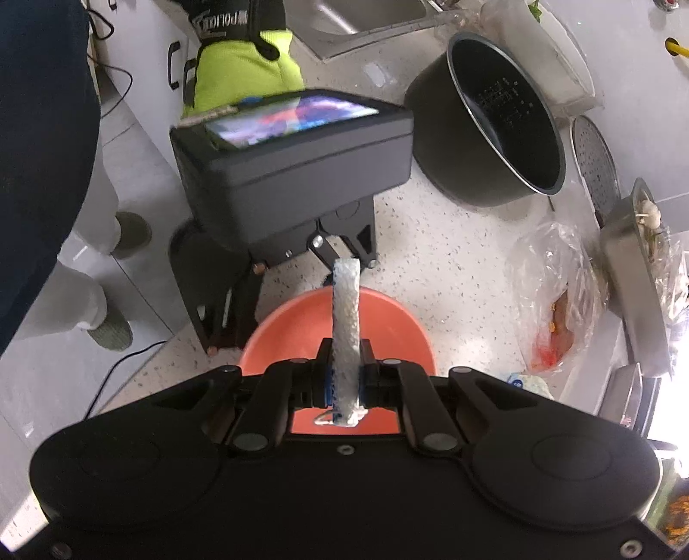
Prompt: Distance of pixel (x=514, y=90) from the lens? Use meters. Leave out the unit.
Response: 0.338

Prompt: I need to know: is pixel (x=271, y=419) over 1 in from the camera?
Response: Yes

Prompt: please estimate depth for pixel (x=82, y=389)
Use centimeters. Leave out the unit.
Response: 71.3

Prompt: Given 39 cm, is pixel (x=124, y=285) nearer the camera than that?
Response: No

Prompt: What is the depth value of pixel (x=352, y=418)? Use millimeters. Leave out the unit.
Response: 106

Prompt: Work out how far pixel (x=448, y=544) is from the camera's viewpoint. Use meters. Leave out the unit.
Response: 0.032

